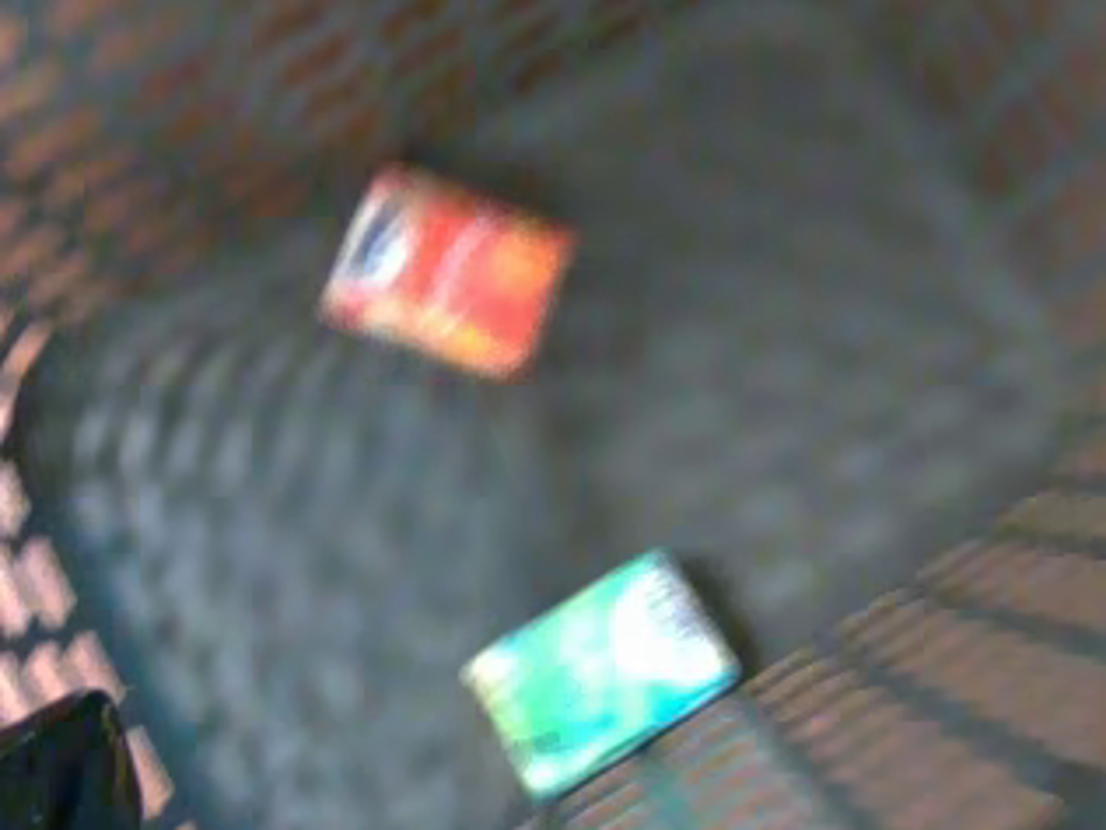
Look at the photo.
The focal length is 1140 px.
(1) Please work out how wide the green packet is. In m, please.
Solution: 0.051 metres
(2) The length of the green packet is what? In m, please.
Solution: 0.078 metres
